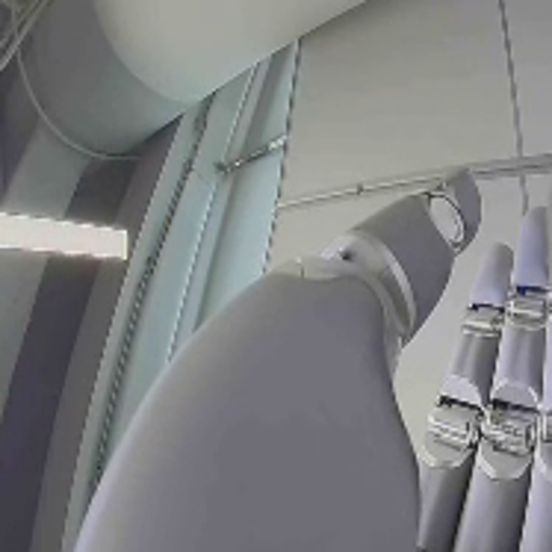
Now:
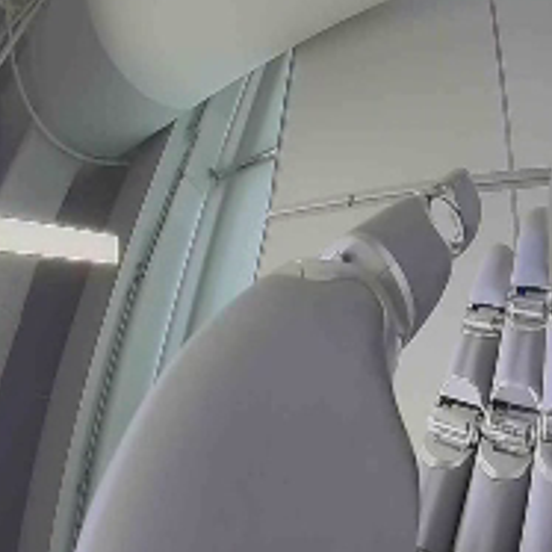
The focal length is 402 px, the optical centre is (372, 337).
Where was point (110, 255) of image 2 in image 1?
[119, 250]
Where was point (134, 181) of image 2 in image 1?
[142, 176]
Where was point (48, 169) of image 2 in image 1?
[57, 166]
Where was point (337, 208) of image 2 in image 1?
[345, 198]
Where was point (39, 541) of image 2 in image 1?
[53, 536]
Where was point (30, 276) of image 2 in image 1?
[40, 272]
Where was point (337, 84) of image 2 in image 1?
[345, 73]
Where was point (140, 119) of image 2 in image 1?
[147, 114]
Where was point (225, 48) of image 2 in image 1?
[232, 41]
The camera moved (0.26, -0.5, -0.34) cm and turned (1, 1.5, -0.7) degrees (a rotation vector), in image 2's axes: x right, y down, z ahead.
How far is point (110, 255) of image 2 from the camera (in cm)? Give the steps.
Same point in image 1: (119, 250)
Lens distortion: too large to triangulate
Estimated depth ≈ 133.5 cm
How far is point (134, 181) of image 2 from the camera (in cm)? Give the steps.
Same point in image 1: (142, 176)
Lens distortion: too large to triangulate
Estimated depth ≈ 187.1 cm
